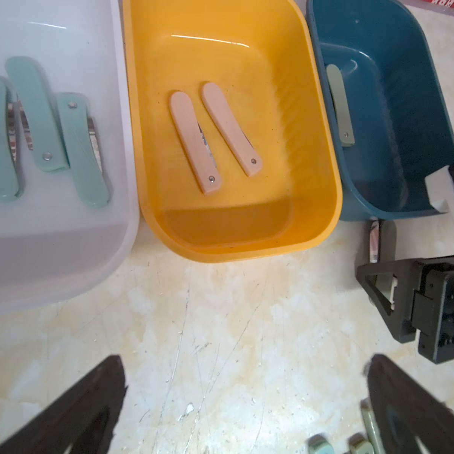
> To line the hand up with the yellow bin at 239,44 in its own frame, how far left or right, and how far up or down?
Left: 0.003 m, up: 0.128 m.
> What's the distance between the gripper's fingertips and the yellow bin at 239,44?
Approximately 0.310 m.
